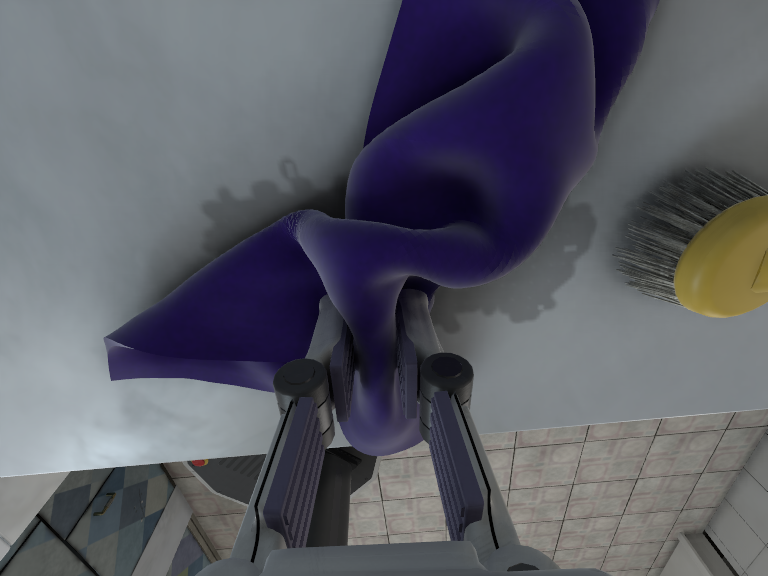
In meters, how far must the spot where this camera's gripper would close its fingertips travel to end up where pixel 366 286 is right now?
0.040

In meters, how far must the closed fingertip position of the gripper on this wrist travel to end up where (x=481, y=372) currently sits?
0.070

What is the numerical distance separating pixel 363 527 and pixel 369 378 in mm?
1857

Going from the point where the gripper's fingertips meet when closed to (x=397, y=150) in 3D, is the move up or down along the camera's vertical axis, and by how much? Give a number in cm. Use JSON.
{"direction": "up", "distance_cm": 5.7}

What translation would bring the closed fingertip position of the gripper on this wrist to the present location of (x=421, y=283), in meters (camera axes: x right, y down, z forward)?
(0.018, -0.021, 0.006)

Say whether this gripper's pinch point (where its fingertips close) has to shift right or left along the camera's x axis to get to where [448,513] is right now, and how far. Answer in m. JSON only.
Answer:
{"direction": "right", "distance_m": 0.019}

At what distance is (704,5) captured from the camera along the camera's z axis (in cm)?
10.9

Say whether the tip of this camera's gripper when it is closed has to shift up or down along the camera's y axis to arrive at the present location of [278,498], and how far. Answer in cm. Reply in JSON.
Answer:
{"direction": "down", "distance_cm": 2.3}

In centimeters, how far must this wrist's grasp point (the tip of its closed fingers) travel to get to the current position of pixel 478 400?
8.3

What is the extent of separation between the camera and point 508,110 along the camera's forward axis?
0.276 ft

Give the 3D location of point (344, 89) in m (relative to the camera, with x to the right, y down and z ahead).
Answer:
(-0.013, -0.064, 0.116)

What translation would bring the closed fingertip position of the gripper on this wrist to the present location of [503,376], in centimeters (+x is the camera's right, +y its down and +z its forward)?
(6.3, 2.5, 4.4)

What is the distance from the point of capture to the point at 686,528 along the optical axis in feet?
5.678

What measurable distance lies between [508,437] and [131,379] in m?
1.438

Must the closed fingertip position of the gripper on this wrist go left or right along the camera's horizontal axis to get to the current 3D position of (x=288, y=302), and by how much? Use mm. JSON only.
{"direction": "left", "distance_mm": 33}

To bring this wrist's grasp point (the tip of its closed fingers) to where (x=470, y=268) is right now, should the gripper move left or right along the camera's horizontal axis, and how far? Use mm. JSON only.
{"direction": "right", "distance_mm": 27}

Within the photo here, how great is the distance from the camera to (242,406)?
18.3 centimetres

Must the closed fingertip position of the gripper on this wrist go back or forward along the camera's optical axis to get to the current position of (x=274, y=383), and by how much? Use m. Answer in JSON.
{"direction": "back", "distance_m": 0.037}

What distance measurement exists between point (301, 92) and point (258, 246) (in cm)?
5.3

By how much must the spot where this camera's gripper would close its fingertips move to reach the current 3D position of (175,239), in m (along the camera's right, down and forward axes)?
(-0.077, -0.038, 0.004)
